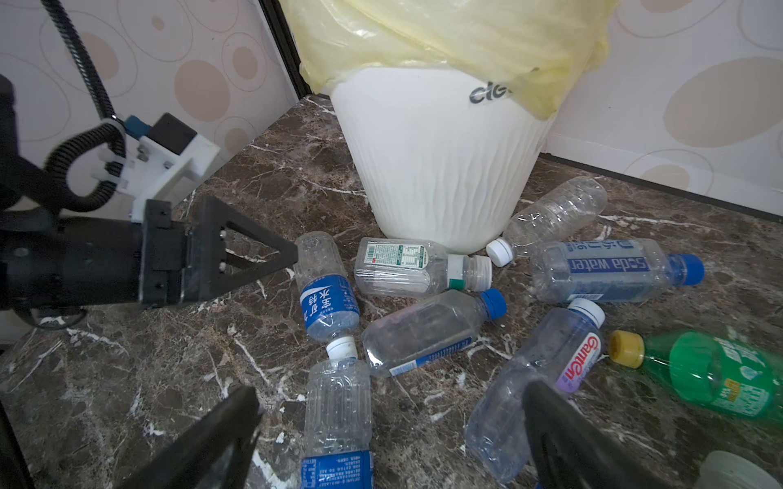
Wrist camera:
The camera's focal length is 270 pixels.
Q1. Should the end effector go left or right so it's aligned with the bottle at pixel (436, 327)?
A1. Right.

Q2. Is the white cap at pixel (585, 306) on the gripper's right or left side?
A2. That's right.

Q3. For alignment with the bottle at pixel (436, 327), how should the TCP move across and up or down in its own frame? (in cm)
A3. To center the bottle at pixel (436, 327) on the tool axis, the gripper moves 5.0 cm right and 11.4 cm down.

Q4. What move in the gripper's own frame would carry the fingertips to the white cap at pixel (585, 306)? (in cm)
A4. The gripper should go 20.5 cm right, 9.6 cm down and 16.2 cm forward.

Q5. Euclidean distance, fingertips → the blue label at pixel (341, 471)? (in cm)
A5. That's about 18.3 cm.

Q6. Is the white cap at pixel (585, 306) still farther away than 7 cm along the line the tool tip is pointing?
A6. Yes.

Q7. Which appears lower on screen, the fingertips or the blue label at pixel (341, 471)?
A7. In the image, the blue label at pixel (341, 471) appears lower than the fingertips.

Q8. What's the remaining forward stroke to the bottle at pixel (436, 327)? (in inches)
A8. 6.1 in more.

